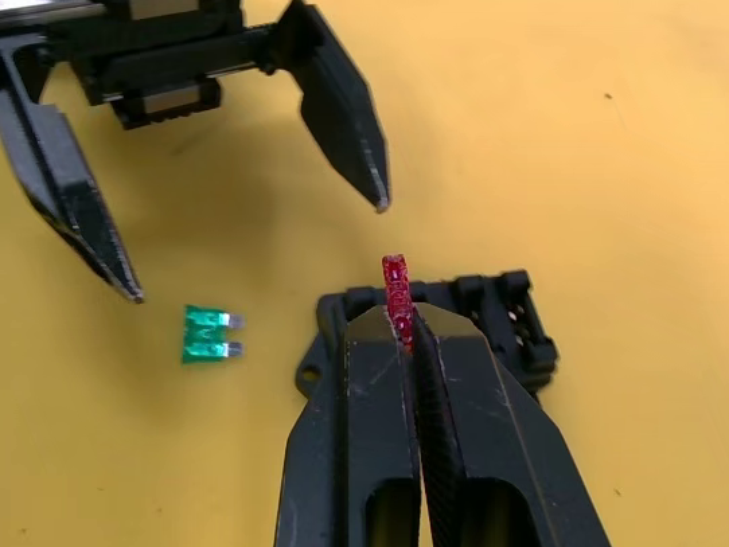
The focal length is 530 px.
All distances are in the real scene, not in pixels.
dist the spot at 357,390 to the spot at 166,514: 10.3 centimetres
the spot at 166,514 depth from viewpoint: 14.1 centimetres
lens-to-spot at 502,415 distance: 6.7 centimetres
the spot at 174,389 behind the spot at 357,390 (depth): 9.0 centimetres
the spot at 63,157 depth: 13.2 centimetres
